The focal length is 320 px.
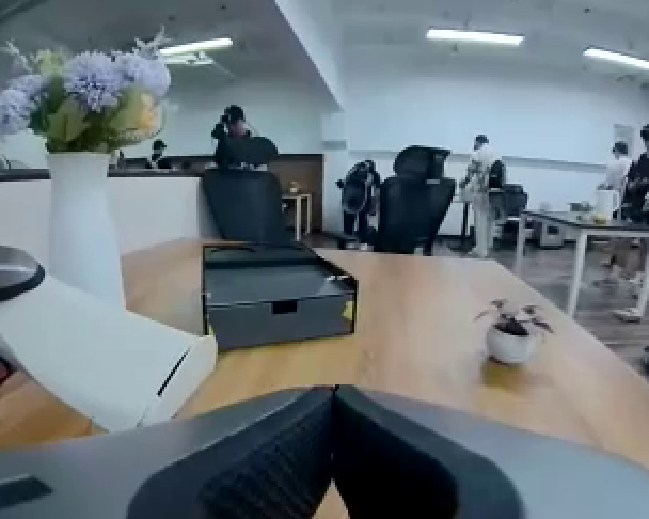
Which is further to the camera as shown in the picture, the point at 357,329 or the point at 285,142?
the point at 285,142

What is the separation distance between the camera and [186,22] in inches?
148.29

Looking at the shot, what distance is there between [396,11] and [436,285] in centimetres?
464.7

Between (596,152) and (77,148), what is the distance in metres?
6.374

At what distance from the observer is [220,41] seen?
3.921 m

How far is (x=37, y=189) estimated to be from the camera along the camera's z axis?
0.512 meters

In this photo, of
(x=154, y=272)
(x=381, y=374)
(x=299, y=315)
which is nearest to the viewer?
(x=381, y=374)

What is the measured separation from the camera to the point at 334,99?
4.184m

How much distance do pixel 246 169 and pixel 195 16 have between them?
405.5cm

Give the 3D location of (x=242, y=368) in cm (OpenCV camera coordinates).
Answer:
(-9.4, 12.5, 35.9)

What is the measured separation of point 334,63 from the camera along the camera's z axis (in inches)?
151.47

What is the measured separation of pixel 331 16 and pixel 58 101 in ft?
14.665

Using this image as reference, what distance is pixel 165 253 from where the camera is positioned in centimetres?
84.6

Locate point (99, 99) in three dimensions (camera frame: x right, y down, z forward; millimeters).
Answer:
(-218, -149, 252)

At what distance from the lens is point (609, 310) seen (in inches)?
93.17

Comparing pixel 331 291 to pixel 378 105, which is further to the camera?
pixel 378 105

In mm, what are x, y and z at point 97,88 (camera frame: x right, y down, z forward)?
(-217, -156, 244)

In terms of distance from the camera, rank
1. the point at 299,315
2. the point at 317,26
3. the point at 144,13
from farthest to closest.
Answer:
the point at 144,13, the point at 317,26, the point at 299,315

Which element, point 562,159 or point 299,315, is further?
point 562,159

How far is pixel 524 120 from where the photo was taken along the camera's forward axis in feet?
14.269

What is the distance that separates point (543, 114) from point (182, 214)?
219.17 inches

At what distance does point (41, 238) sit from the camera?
53.8 cm

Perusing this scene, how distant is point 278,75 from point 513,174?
13.712 ft
